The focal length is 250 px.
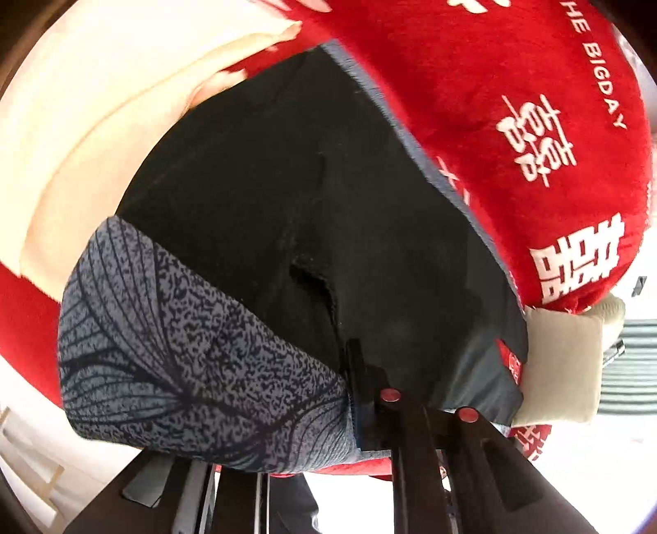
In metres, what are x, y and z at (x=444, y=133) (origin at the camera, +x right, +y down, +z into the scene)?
(0.178, -0.229, 0.319)

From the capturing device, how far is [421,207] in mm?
241

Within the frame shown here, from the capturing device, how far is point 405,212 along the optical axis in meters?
0.217

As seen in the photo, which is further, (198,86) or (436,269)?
(436,269)

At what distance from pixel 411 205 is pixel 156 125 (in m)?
0.218

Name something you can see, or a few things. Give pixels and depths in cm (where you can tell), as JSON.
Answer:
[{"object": "red blanket", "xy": [513, 82]}, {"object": "beige cushion", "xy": [563, 370]}, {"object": "black pants", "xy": [329, 214], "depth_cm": 14.9}]

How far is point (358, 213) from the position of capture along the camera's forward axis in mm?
169

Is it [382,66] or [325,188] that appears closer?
[325,188]

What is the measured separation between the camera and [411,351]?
183 mm

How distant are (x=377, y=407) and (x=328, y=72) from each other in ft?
0.794

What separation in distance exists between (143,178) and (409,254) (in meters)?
0.195

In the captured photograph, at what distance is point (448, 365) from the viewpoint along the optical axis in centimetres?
20.1

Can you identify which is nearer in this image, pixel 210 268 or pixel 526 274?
pixel 210 268

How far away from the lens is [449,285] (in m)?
0.238

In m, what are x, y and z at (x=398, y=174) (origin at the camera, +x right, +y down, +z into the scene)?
(0.064, -0.101, 0.221)

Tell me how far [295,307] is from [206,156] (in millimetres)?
88

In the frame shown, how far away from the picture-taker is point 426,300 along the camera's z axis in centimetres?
20.6

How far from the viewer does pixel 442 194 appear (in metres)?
0.292
